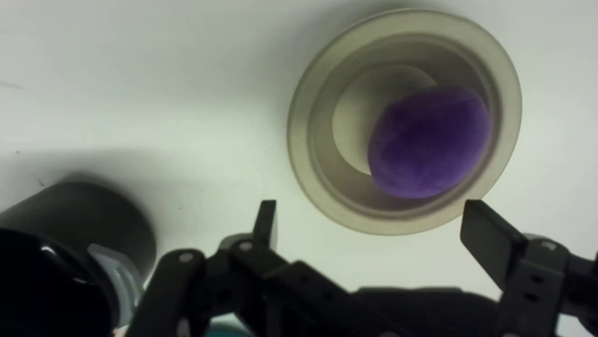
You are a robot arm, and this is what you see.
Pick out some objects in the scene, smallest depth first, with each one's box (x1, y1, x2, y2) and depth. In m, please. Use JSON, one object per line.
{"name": "purple plush toy", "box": [368, 87, 491, 198], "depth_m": 0.191}
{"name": "black mug", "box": [0, 182, 156, 337], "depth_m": 0.205}
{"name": "beige bowl", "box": [288, 9, 521, 235], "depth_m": 0.256}

